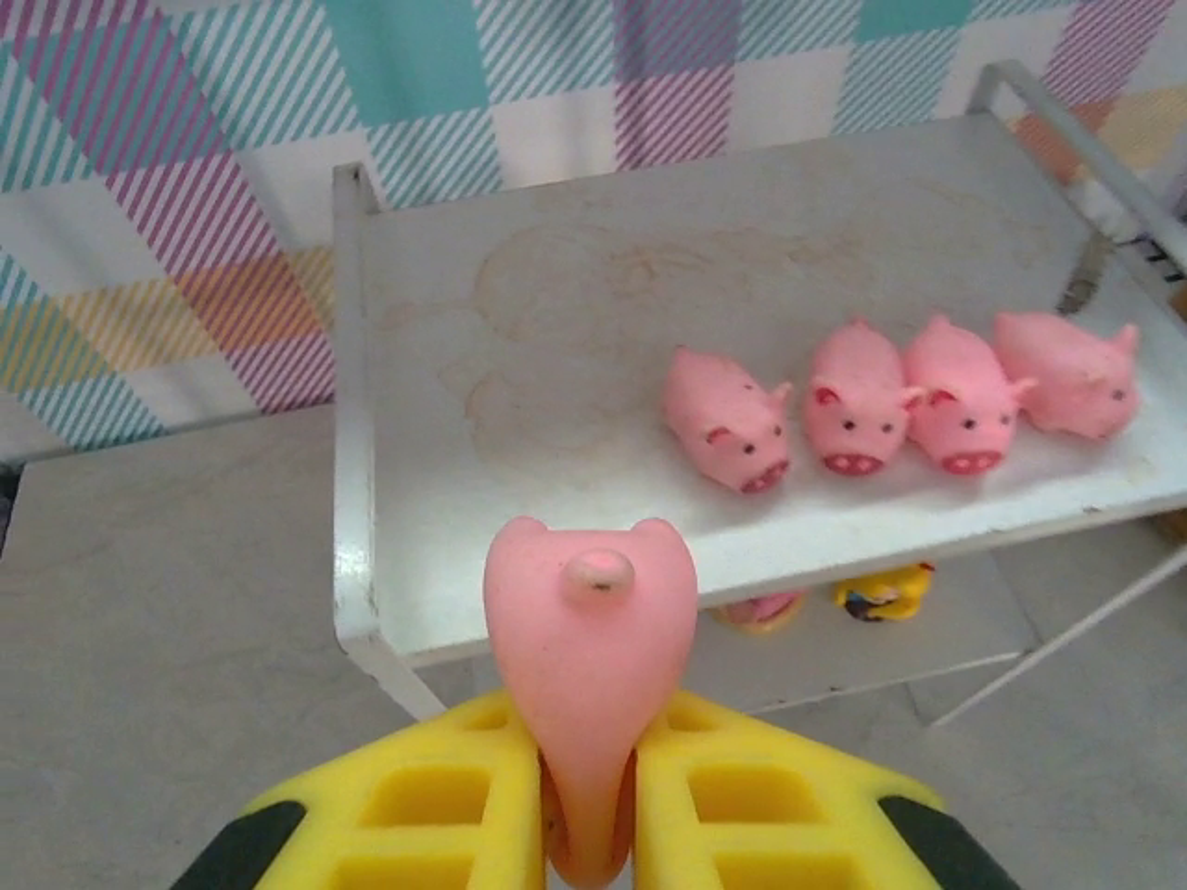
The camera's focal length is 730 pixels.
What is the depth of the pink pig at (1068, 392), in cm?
22.6
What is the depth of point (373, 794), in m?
0.066
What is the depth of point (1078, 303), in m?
0.264
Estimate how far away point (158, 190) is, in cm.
49.1
